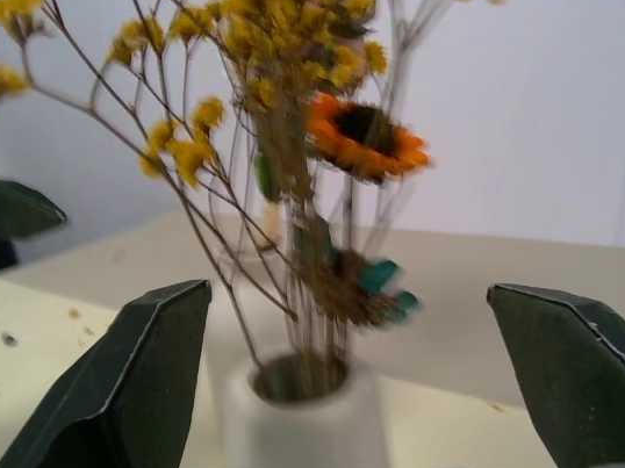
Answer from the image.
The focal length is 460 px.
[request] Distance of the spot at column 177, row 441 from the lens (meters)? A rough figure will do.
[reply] Estimated at 0.08 m.
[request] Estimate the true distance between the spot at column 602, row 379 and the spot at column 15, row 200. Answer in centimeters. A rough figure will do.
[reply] Approximately 21 cm.
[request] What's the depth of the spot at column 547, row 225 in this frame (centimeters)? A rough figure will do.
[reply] Around 65 cm.
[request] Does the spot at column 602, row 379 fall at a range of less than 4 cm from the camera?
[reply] no
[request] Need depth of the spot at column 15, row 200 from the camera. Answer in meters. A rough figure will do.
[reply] Around 0.19 m.
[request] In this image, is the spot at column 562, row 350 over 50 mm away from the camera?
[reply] yes
